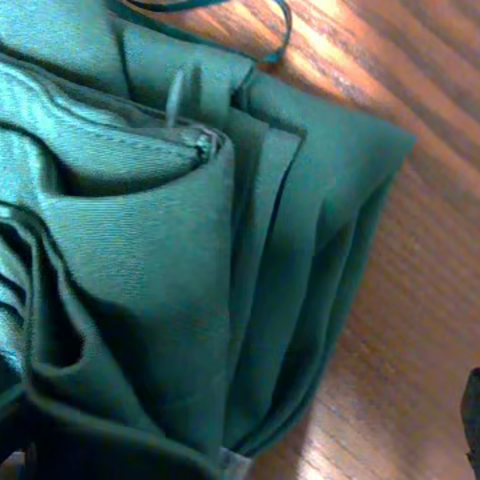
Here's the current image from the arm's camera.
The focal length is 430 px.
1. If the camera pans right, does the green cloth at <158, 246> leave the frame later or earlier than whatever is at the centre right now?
earlier
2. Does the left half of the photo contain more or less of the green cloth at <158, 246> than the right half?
more
